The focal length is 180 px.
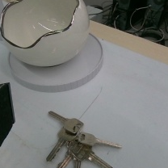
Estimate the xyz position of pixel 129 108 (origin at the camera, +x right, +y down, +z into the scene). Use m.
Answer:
(0.063, 0.034, 0.248)

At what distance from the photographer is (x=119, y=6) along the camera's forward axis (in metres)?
1.509

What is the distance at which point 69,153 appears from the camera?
0.658 ft

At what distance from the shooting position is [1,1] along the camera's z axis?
0.329 metres

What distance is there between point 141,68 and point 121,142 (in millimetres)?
142

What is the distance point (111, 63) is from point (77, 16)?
0.116 metres

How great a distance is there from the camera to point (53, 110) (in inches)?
9.66

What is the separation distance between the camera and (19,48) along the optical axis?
0.736ft

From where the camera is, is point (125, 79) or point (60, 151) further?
point (125, 79)

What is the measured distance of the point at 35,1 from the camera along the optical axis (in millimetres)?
286

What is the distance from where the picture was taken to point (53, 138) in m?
0.217

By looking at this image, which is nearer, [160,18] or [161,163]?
[161,163]

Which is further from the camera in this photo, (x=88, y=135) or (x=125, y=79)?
(x=125, y=79)

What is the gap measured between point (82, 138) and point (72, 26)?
139 millimetres

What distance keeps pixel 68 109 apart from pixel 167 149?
0.132m

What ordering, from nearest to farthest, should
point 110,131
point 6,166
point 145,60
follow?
1. point 6,166
2. point 110,131
3. point 145,60

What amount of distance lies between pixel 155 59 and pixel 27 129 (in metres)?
0.261

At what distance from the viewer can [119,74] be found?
0.294 m

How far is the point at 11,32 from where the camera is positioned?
27.2cm

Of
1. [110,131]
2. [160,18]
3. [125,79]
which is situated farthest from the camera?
[160,18]

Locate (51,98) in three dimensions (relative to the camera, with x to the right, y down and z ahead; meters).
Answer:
(-0.047, 0.022, 0.258)

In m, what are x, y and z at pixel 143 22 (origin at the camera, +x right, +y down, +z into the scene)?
(0.540, -0.564, 1.611)

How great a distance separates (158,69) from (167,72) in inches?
0.57
